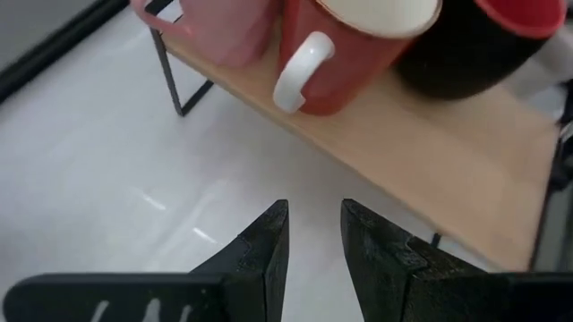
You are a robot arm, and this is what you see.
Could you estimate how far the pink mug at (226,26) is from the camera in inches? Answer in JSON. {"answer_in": 8}
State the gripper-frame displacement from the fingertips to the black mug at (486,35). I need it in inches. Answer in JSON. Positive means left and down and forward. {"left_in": -5, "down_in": -3, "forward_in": 5}
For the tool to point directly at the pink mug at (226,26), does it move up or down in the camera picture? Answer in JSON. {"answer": "up"}
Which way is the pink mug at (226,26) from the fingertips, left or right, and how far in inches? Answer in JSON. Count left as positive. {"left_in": 2}
